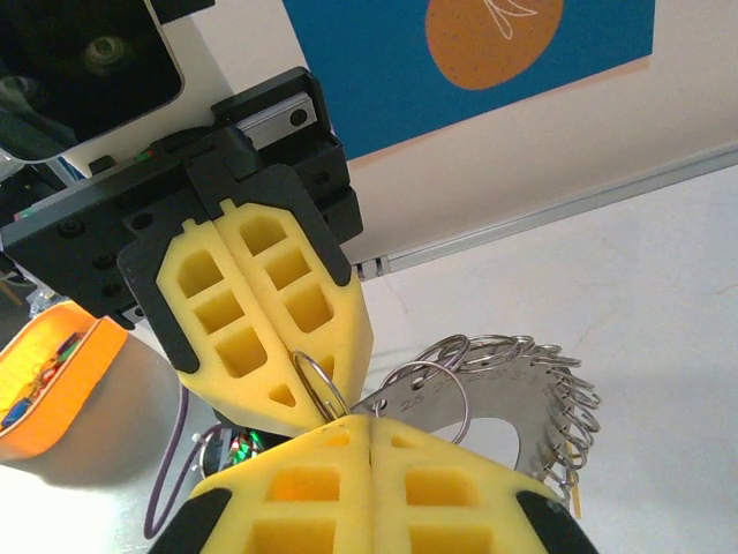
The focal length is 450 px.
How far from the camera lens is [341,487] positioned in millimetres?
65

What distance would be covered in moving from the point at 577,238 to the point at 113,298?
21.10 inches

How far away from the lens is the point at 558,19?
21.11 inches

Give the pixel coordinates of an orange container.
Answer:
[52, 364]

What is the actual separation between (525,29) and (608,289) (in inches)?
12.71

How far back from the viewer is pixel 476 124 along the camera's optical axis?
1.997 feet

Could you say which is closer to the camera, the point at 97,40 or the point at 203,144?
the point at 97,40

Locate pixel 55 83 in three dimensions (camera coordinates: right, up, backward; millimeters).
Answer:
(-62, 38, -89)

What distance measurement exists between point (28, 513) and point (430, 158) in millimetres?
655

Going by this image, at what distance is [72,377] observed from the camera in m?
0.595

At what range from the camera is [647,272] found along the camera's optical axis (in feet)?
1.584

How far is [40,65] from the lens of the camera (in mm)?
85

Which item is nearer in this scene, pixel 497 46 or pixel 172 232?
pixel 172 232

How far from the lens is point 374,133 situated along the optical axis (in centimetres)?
60.2

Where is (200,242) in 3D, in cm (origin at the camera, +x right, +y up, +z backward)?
(-4.3, 0.9, -11.7)

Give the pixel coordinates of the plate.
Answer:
[507,398]

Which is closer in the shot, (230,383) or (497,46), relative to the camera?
(230,383)

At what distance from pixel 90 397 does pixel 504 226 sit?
2.048ft

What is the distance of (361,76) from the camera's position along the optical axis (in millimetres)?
555
